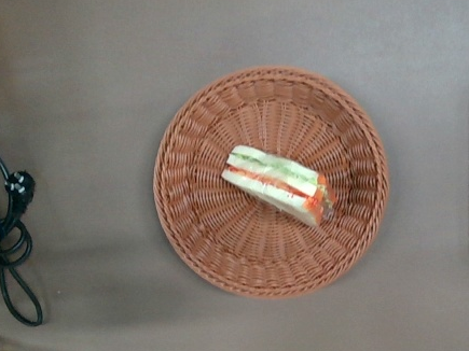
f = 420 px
Operator: If someone assumed the sandwich was exactly as large as the round reddish-brown basket at (x=253, y=251), would they underestimate or overestimate the size of the sandwich?
Robot: overestimate
Operator: Is a small cleared corner of the counter enough for the sandwich if it's enough for the round reddish-brown basket at (x=253, y=251)?
Robot: yes
